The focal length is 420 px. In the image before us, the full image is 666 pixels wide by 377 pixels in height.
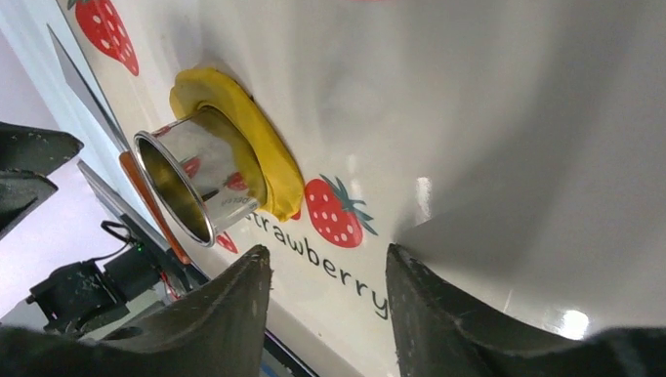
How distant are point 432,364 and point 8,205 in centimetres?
25.3

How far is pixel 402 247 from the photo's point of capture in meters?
0.141

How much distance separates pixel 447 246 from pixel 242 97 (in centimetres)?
9.7

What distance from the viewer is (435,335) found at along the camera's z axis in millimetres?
81

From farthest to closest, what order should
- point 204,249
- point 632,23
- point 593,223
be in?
point 204,249 → point 593,223 → point 632,23

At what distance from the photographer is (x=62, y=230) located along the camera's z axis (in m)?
0.799

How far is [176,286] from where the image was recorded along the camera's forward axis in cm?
56.7

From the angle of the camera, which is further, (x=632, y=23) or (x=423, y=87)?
(x=423, y=87)

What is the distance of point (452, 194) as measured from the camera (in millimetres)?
114

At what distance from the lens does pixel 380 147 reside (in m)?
0.126

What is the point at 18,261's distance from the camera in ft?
2.496

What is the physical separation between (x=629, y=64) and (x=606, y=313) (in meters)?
0.058

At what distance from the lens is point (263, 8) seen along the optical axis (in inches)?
5.22

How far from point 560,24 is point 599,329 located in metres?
0.072

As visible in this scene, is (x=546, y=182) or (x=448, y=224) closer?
(x=546, y=182)

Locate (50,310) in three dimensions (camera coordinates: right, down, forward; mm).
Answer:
(-344, 148, 498)

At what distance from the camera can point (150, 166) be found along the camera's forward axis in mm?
204

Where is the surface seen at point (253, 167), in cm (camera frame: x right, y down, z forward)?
(-3.5, -0.9, 18.7)

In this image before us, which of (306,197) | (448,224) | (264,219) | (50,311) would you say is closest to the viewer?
(448,224)

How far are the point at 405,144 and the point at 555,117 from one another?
0.138 ft

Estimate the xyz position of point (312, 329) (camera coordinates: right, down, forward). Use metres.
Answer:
(-0.013, 0.088, 0.260)

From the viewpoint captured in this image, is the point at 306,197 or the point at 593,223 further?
the point at 306,197

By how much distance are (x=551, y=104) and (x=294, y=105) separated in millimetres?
88
